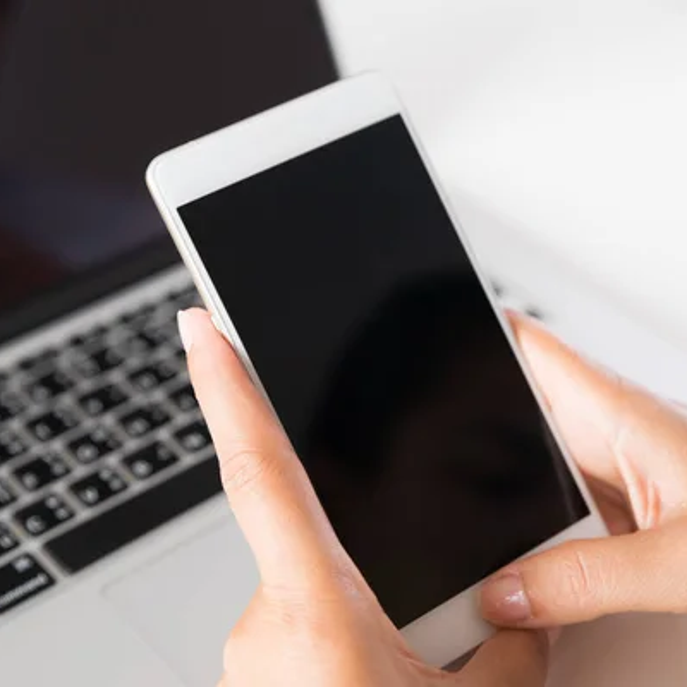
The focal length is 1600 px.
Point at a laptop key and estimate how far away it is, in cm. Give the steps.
Position in the image: (134, 517)
Edge pixels: (55, 559), (218, 473)
Apparent size = sqrt((218 - 55)^2 + (559 - 473)^2) = 184 px
Physical size ≈ 5.6 cm
Distance from the camera = focal length * physical size / apparent size = 1600 * 5.6 / 184 = 48.7 cm
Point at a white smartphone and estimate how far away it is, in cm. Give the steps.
Position in the image: (375, 349)
Edge pixels: (256, 117), (488, 632)
Apparent size = sqrt((488 - 256)^2 + (632 - 117)^2) = 565 px
Physical size ≈ 15.2 cm
Distance from the camera = focal length * physical size / apparent size = 1600 * 15.2 / 565 = 43.0 cm
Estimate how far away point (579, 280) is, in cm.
56.6
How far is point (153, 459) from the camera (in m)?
0.50
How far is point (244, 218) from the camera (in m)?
0.42
